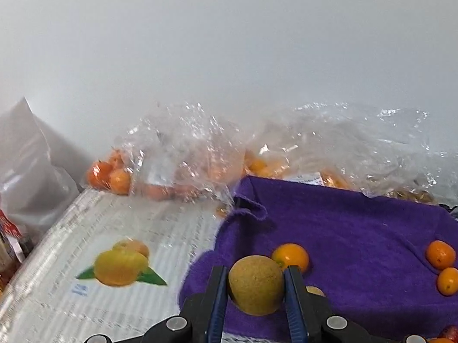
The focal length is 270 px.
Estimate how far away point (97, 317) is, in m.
0.17
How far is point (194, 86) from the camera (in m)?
0.39
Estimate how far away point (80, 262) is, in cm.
21.6
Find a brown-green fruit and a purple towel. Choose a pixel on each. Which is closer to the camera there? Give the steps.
Brown-green fruit: at (256, 290), depth ≈ 10.7 cm
Purple towel: at (354, 251), depth ≈ 28.7 cm
Depths: 10.7 < 28.7
Answer: brown-green fruit
